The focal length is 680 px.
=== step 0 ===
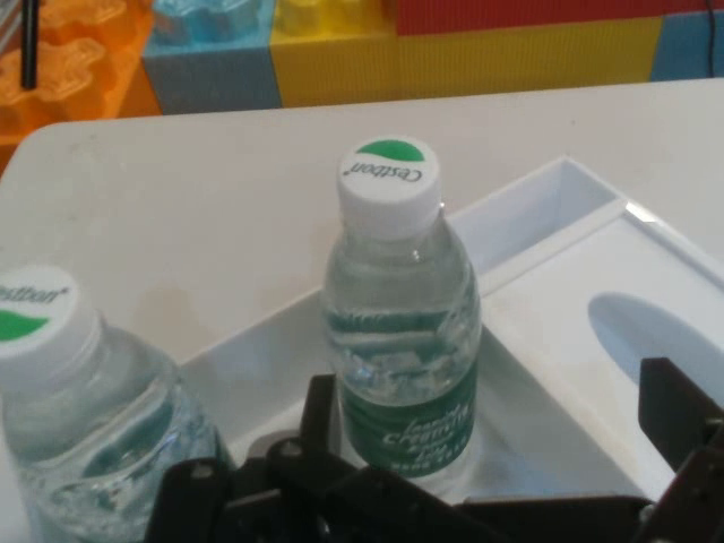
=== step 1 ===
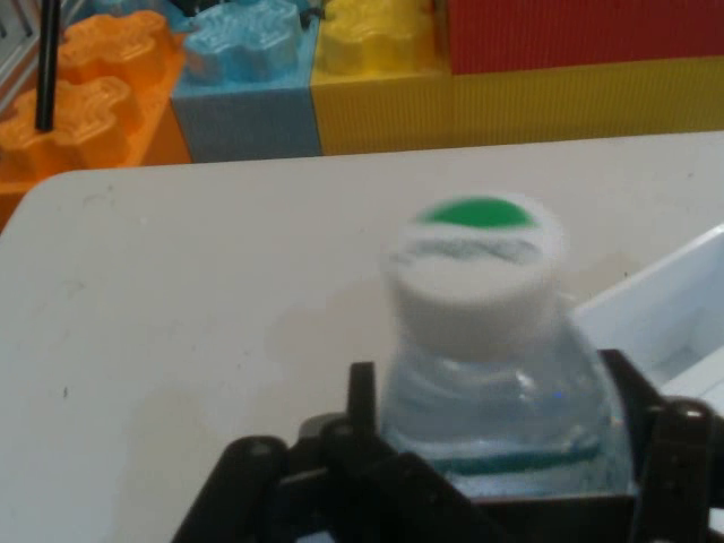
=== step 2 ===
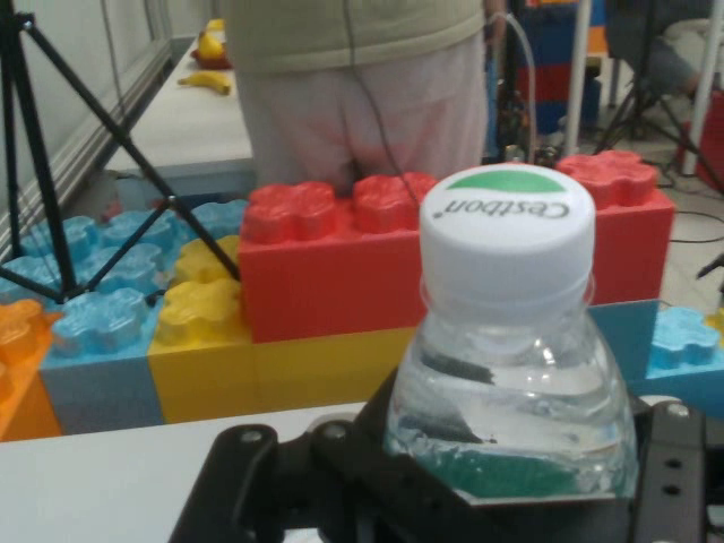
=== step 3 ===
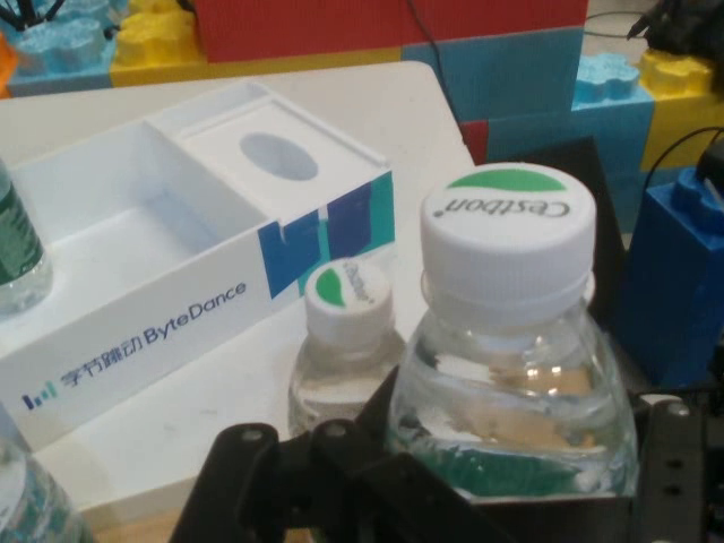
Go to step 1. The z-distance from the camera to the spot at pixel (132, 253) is 41.3 centimeters.
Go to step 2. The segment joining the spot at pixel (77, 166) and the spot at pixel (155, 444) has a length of 115.1 centimeters.
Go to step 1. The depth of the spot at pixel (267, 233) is 41.6 centimeters.
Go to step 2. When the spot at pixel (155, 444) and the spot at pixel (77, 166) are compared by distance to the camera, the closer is the spot at pixel (155, 444).
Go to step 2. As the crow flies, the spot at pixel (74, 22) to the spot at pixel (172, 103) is 38.0 centimeters.
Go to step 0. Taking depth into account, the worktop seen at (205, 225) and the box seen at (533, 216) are 22.0 centimeters apart.
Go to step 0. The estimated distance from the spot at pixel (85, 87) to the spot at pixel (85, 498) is 59.9 centimeters.
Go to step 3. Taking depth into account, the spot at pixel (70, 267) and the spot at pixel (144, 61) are 60.0 centimeters apart.
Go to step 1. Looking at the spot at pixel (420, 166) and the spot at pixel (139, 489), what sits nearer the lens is the spot at pixel (139, 489).
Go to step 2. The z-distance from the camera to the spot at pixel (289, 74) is 93.3 centimeters.
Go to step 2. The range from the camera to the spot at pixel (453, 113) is 102.1 centimeters.
